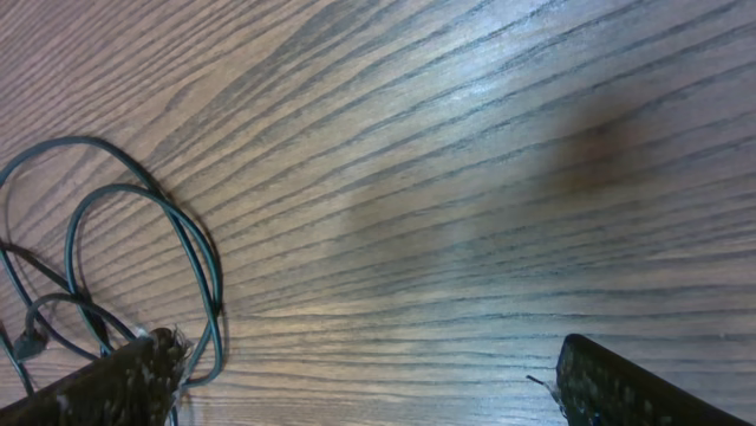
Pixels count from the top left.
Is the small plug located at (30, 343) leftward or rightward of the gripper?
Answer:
left
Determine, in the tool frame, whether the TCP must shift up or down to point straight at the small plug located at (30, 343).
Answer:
down
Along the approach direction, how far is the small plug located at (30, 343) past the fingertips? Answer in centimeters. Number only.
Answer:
15.9
